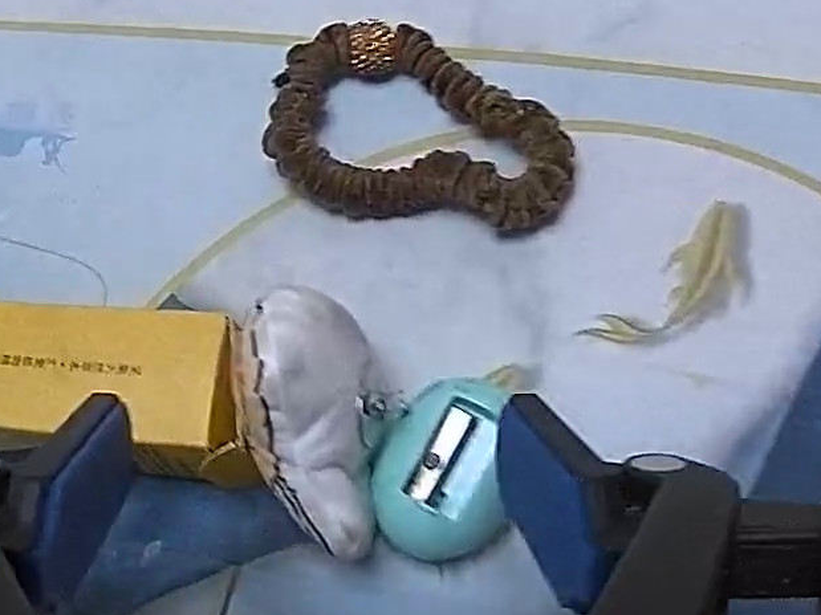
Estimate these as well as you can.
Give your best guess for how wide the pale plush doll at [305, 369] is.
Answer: ~2.5 cm
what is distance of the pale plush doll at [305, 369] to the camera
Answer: ~18.2 cm
